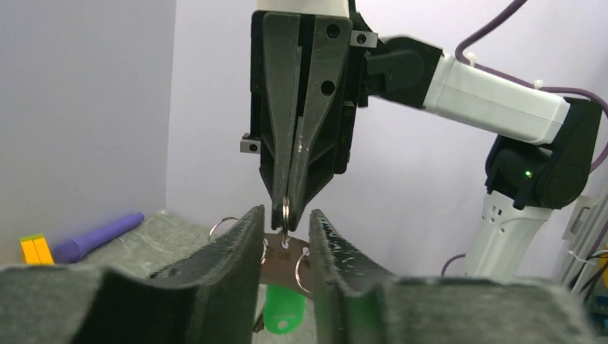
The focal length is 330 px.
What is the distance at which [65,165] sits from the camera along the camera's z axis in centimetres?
60.9

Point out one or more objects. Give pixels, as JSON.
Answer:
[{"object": "green key", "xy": [282, 313]}]

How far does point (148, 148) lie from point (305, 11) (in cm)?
74.2

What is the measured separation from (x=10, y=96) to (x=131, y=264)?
373 mm

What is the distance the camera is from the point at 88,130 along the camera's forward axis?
2.091ft

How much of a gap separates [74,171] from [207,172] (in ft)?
1.03

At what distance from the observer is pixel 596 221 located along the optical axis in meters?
0.65

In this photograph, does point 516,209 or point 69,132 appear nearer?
point 516,209

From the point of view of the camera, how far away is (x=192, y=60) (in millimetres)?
813

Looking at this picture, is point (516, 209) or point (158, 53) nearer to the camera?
point (516, 209)

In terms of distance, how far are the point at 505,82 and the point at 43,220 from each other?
762 mm

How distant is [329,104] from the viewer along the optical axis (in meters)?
0.18

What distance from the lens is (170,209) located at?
94.3 centimetres

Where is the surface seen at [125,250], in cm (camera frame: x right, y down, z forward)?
(-40.1, 17.7, 71.8)

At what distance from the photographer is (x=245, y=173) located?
2.794 ft

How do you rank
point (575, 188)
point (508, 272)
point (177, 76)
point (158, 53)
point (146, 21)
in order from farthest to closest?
1. point (177, 76)
2. point (158, 53)
3. point (146, 21)
4. point (508, 272)
5. point (575, 188)

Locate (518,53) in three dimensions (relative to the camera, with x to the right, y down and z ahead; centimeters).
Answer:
(41.8, -23.0, 63.2)

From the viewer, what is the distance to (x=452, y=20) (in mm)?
645
